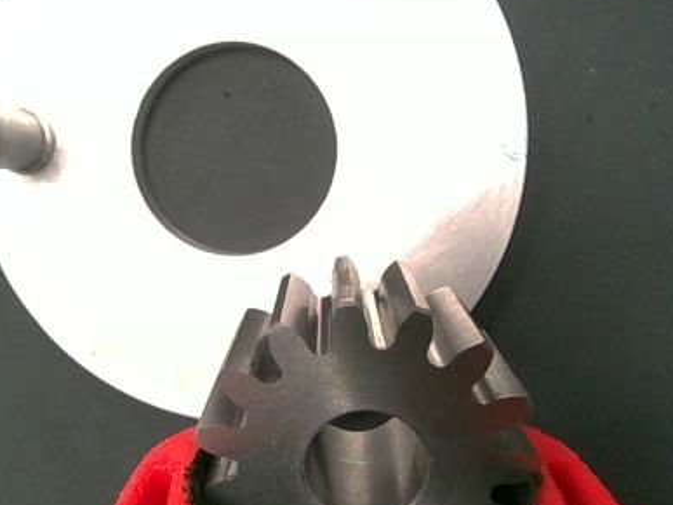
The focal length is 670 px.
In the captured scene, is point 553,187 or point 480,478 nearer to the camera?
point 480,478

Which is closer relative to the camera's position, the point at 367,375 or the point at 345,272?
the point at 367,375

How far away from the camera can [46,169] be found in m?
0.165

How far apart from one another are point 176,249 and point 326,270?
3.8 cm

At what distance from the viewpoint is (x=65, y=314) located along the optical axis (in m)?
0.169

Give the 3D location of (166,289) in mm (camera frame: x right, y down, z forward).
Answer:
(-43, 9, 167)

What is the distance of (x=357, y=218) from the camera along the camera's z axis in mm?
161

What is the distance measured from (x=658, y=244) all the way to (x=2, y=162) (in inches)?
6.07

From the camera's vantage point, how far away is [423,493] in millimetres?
78

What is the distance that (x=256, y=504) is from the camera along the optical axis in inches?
3.07

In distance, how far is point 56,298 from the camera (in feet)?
0.553

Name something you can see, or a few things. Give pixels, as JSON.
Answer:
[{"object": "gear", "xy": [364, 446]}]

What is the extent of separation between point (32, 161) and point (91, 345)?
0.048 m

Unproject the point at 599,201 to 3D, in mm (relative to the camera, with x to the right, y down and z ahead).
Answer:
(62, -12, 163)

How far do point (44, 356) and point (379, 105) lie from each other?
11.0cm

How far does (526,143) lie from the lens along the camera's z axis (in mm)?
157

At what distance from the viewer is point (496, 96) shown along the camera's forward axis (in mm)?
156

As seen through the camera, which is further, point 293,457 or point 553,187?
point 553,187
